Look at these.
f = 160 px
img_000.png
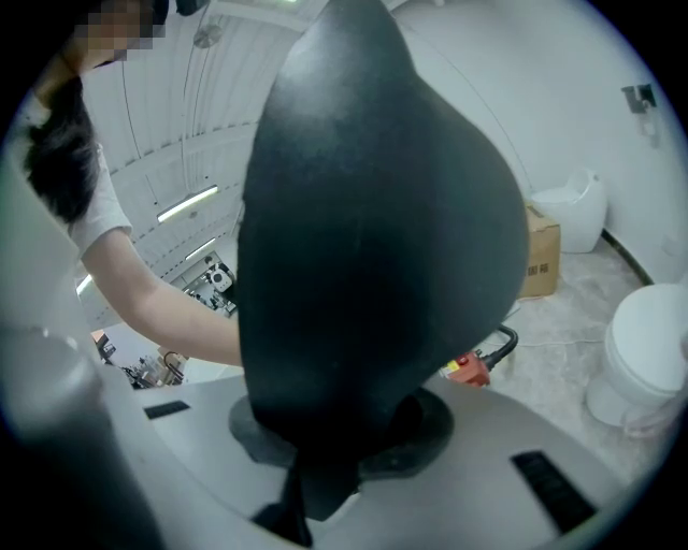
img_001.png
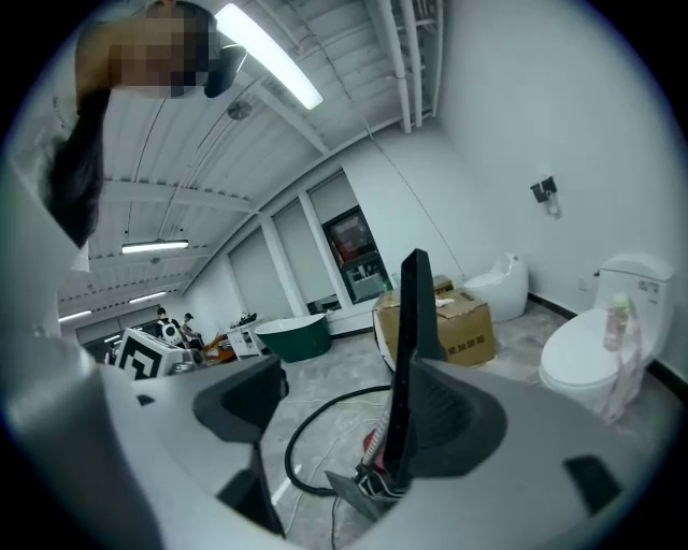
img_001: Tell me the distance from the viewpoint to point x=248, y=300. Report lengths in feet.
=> 11.0 feet.
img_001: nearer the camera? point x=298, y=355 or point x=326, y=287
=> Point x=298, y=355.
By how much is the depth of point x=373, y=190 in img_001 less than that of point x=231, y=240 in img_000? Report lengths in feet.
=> 10.2 feet.
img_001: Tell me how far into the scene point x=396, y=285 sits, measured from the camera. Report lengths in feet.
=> 6.8 feet.
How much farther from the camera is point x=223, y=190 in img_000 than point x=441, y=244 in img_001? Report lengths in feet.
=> 3.4 feet.
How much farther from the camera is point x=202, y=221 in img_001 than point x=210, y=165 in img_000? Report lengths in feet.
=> 1.3 feet.
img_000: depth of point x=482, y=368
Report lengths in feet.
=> 1.2 feet.
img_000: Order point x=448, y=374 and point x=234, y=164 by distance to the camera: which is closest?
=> Point x=448, y=374.
